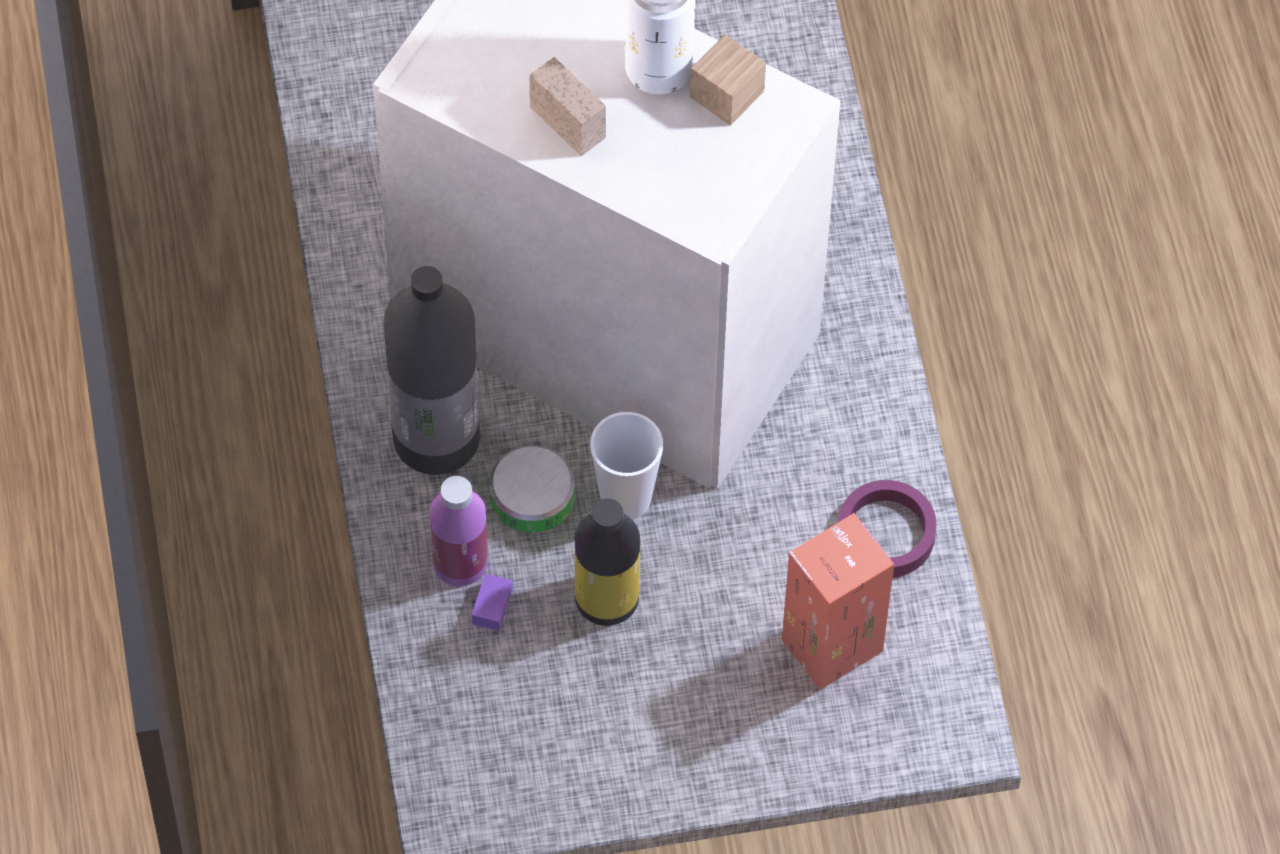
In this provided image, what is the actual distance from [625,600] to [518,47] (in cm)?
56.1

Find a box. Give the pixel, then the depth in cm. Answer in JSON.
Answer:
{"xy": [837, 601], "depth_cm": 431.7}

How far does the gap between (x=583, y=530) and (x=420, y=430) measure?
21.9cm

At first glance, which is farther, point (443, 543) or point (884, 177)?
point (884, 177)

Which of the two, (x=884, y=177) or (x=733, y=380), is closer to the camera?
(x=733, y=380)

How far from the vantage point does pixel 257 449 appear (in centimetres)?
562.4

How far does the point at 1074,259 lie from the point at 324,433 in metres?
0.97

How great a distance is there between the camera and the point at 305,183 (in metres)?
4.75

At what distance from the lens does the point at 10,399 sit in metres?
5.66

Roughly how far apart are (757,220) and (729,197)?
3.6 cm

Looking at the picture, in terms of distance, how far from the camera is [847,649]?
174.49 inches

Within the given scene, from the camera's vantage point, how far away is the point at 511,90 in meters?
4.29

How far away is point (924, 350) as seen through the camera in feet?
18.70

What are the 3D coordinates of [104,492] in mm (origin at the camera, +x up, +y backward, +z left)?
(-59, -4088, 479)

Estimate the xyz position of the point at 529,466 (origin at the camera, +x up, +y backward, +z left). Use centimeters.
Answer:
(-3.9, -455.2, 11.0)

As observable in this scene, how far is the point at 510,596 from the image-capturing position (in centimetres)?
452.0

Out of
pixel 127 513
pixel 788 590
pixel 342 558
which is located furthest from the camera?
pixel 342 558

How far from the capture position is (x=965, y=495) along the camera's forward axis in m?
5.60
